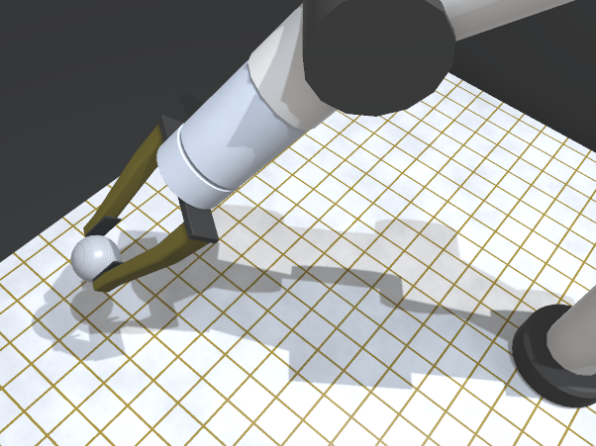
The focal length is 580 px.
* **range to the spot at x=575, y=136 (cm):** 81.4
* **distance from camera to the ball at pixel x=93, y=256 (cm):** 45.2
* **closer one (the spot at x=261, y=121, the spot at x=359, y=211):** spot at x=261, y=121
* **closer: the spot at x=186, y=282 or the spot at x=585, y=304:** spot at x=585, y=304
